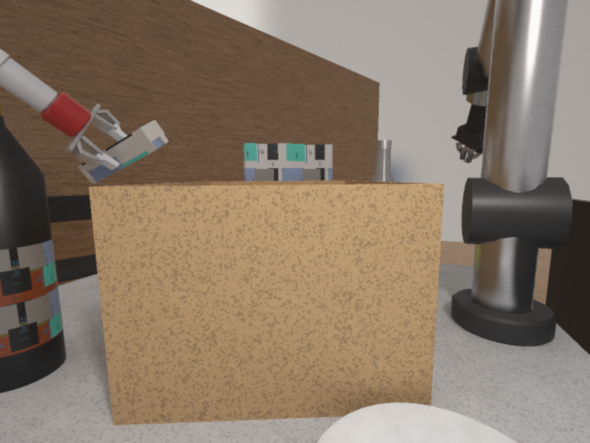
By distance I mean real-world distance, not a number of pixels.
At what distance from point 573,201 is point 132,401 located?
0.846 meters

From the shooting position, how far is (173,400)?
0.926 ft

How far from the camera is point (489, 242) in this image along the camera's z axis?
43.6 cm

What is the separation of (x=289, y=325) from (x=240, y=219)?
10.6cm

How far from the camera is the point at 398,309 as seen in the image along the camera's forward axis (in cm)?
27.9

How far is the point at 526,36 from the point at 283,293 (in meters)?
0.428

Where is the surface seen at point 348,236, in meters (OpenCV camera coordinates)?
(0.047, 0.013, 0.267)

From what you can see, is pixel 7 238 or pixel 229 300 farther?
pixel 7 238

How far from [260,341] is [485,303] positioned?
0.354m

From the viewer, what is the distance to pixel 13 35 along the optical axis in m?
1.906

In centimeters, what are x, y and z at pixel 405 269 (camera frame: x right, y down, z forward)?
(9.9, 4.3, 27.4)

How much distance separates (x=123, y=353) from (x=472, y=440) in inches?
11.96

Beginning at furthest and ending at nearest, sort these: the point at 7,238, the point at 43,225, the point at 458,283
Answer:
the point at 458,283 > the point at 43,225 > the point at 7,238

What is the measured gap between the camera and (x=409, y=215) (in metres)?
0.267

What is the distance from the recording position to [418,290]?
277 millimetres

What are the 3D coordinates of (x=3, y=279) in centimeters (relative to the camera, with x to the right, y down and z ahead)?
(-30.3, 6.0, 31.7)

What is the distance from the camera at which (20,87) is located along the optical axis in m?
0.458

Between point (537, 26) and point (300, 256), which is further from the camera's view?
point (537, 26)

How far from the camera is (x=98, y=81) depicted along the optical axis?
2248 millimetres

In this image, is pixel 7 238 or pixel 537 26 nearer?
pixel 7 238

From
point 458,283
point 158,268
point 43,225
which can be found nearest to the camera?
point 158,268

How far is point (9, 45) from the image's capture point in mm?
1898

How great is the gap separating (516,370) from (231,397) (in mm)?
328
